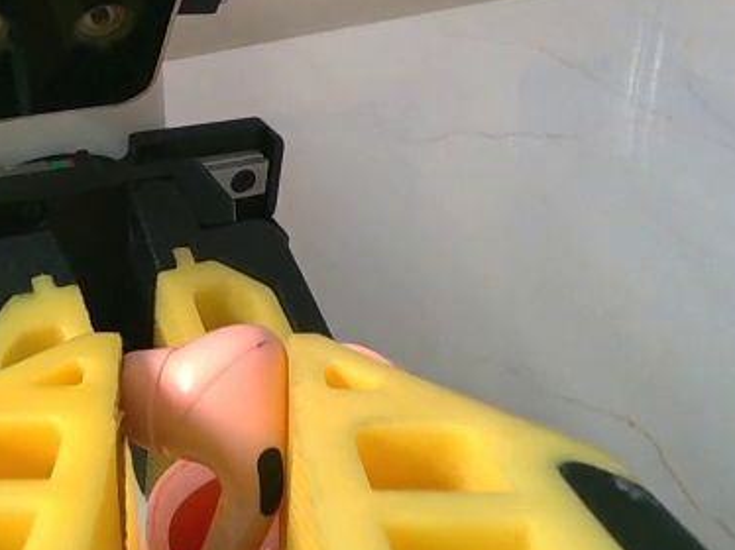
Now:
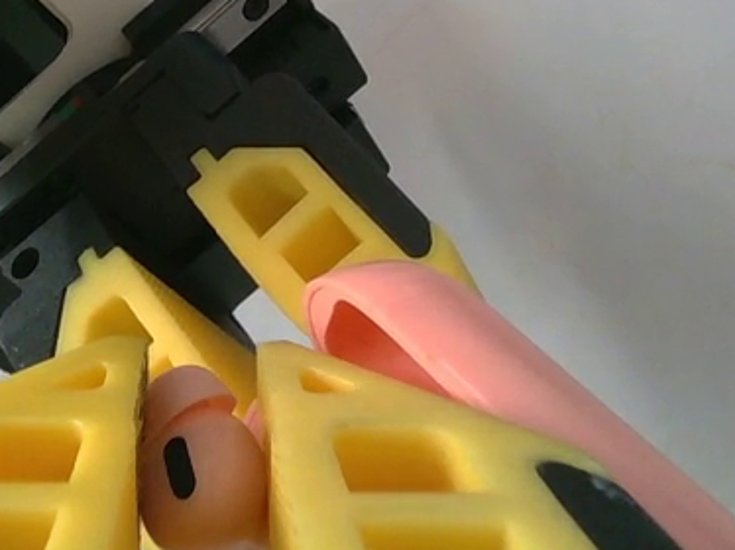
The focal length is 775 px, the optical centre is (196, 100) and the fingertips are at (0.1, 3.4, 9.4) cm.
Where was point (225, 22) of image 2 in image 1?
[219, 176]
